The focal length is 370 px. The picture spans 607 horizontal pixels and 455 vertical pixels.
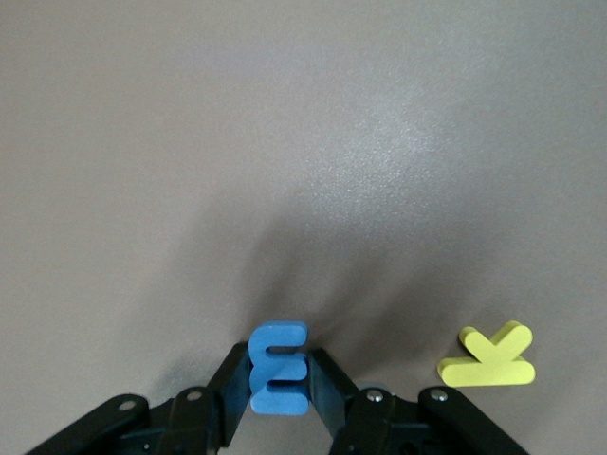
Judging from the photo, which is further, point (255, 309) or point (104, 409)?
point (255, 309)

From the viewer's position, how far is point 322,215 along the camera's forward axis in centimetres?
14.8

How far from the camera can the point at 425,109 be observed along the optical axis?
143 millimetres

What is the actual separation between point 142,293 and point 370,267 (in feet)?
0.32

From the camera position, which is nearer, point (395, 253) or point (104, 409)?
point (104, 409)

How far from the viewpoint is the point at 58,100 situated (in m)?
0.16

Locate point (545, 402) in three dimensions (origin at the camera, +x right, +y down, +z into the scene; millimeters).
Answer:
(93, 67, 140)

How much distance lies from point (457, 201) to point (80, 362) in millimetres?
174

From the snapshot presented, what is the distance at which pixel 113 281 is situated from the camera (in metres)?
0.16

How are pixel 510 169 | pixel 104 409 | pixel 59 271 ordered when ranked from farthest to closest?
pixel 59 271
pixel 510 169
pixel 104 409

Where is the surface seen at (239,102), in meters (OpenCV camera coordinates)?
(-0.027, -0.052, 0.151)

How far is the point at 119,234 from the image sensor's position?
0.16m

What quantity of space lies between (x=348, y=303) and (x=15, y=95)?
172 mm

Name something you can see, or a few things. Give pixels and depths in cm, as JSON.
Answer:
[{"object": "blue letter", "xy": [277, 368], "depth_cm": 14.2}, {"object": "yellow letter", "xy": [490, 357], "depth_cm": 13.6}]

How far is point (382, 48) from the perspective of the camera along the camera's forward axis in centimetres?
14.5

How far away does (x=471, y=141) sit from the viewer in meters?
0.14

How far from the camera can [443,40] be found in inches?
5.59

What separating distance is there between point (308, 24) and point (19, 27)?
12.8 centimetres
